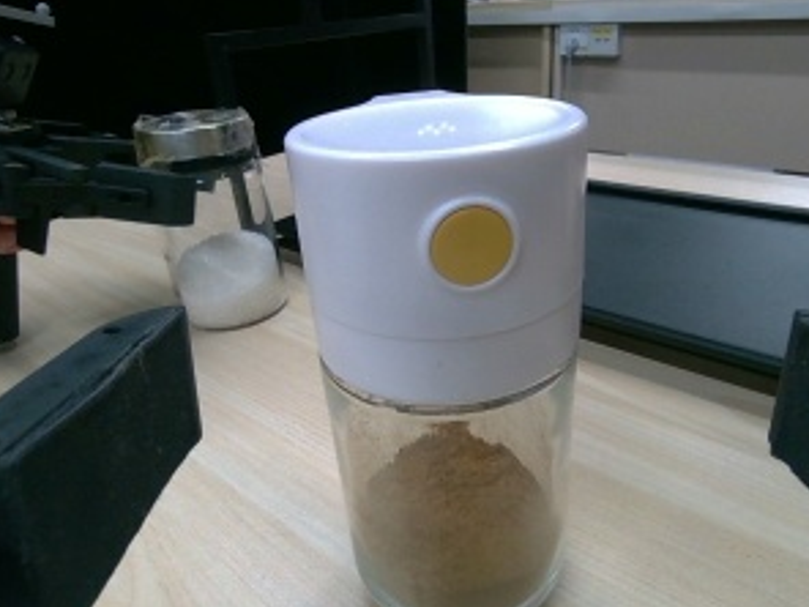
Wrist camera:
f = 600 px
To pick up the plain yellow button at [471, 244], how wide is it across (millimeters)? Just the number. 16
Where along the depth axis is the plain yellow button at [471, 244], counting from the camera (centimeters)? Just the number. 11.5
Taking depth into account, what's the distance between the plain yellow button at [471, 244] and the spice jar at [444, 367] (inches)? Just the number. 1.1
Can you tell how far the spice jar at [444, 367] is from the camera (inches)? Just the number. 5.0
